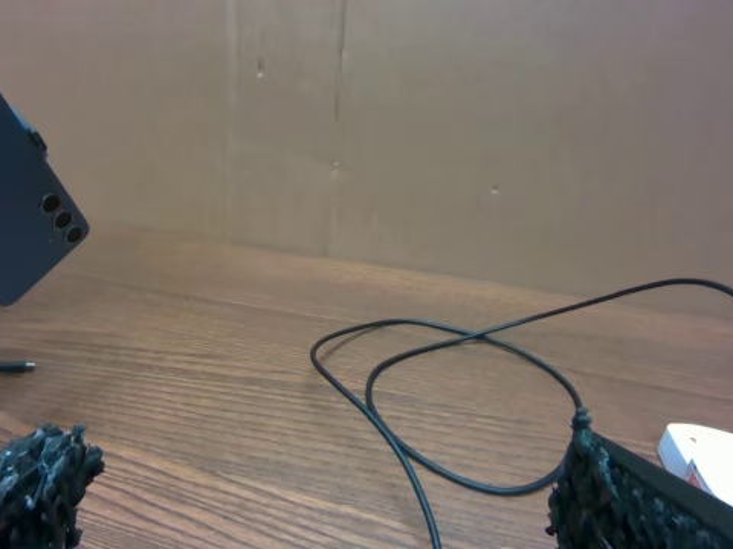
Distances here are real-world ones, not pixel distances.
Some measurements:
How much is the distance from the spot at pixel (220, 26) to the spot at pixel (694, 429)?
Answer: 60.9cm
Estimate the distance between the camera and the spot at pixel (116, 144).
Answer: 65.8cm
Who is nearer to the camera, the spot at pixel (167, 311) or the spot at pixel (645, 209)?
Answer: The spot at pixel (167, 311)
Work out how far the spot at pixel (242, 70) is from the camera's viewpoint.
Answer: 59.1cm
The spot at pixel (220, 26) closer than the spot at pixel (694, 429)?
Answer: No
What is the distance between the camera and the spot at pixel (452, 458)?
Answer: 34.9cm
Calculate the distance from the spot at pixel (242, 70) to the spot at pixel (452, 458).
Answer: 49.4cm
